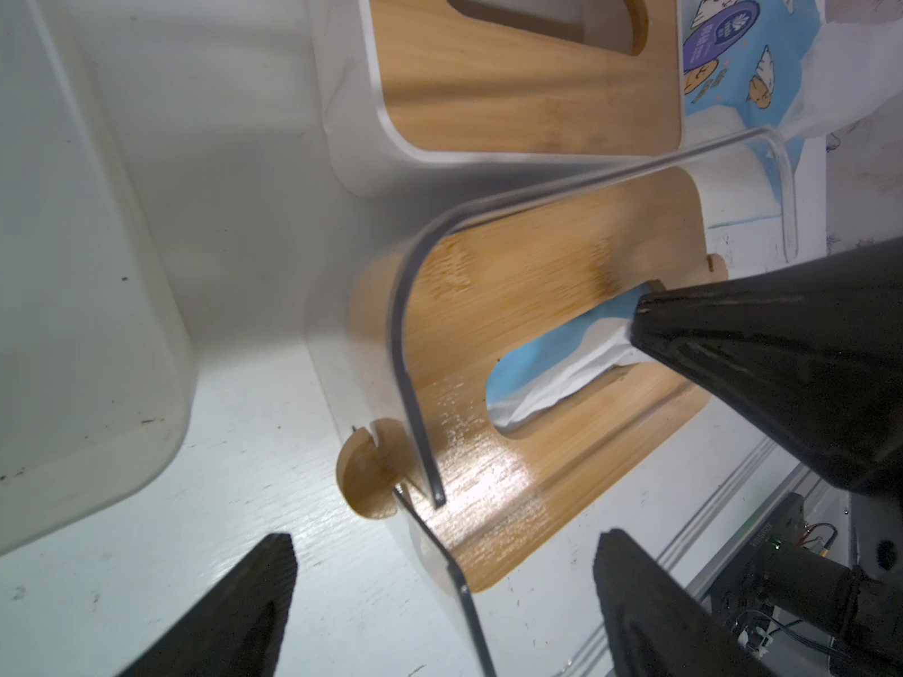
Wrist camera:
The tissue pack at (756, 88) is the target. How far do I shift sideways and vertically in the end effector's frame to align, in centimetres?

The gripper should go 18.7 centimetres right and 10.8 centimetres up.

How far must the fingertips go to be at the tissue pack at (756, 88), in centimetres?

My estimate: 29.8 centimetres.

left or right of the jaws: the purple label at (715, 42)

Right for the purple label at (715, 42).

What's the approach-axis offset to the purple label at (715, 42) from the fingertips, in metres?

0.248 metres in the pointing direction.

